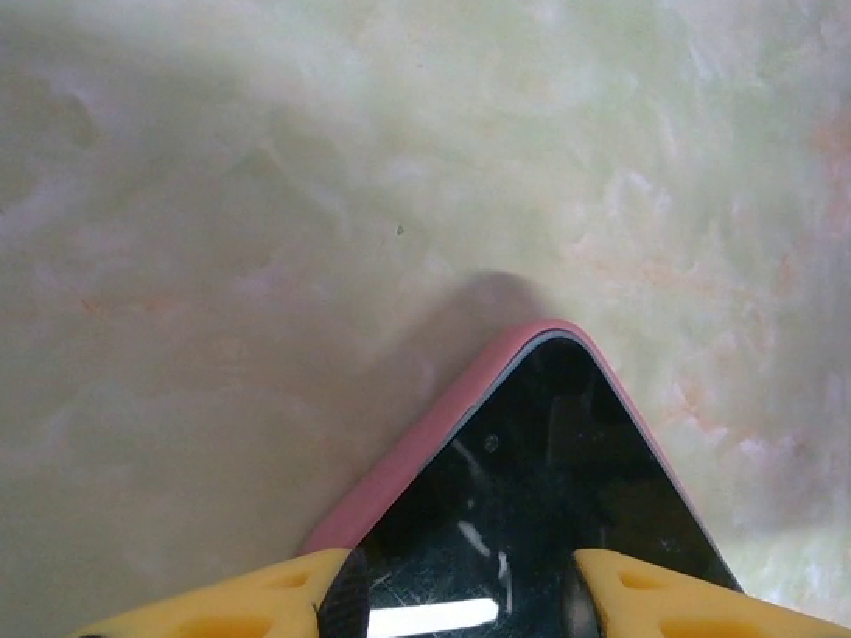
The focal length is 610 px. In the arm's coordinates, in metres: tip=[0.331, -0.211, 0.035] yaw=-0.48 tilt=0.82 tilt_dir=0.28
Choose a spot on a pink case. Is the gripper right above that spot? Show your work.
Pink case: at (428, 444)
Going straight down, the gripper lands at: (430, 527)
Offset right in the image ~ -0.001 m
Offset up in the image ~ 0.014 m
Image right, in the arm's axes = (cos(yaw), sin(yaw)) = (cos(-0.48), sin(-0.48)) = (0.887, -0.462)
Image up, in the arm's axes = (-sin(yaw), cos(yaw)) = (0.462, 0.887)
Move = offset right * image right + offset up * image up = -0.001 * (0.887, -0.462) + 0.014 * (0.462, 0.887) = (0.006, 0.013) m
New position = tip + move = (0.331, -0.211) + (0.006, 0.013) = (0.337, -0.198) m
Distance to move = sqrt(0.006**2 + 0.013**2) = 0.014 m
Lined up (within 0.02 m)? 0.014 < 0.02, so yes
